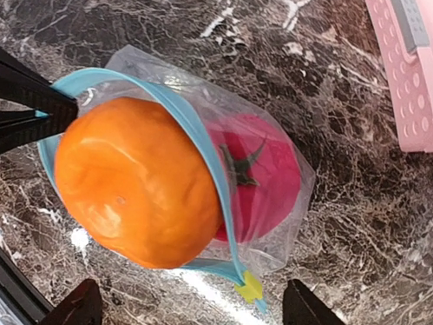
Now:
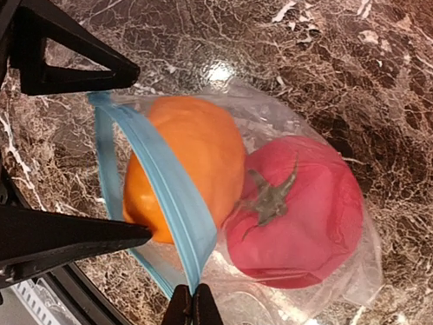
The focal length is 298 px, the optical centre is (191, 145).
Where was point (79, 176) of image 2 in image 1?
[22, 188]
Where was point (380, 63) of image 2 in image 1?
[304, 72]
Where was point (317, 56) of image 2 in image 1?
[242, 68]
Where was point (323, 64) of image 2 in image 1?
[247, 76]
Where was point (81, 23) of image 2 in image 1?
[25, 40]
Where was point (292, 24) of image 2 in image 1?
[219, 39]
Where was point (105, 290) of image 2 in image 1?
[51, 298]
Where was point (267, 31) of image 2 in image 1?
[195, 46]
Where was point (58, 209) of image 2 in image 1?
[4, 220]
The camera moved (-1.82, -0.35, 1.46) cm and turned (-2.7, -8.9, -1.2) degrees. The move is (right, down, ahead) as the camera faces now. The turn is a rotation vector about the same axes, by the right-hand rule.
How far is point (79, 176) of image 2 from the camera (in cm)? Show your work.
Same point in image 1: (22, 188)
Lens distortion: too large to triangulate
Estimated depth ≈ 28.3 cm
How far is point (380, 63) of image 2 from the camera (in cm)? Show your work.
Same point in image 1: (304, 72)
Lens distortion: too large to triangulate
Estimated depth ≈ 18.9 cm
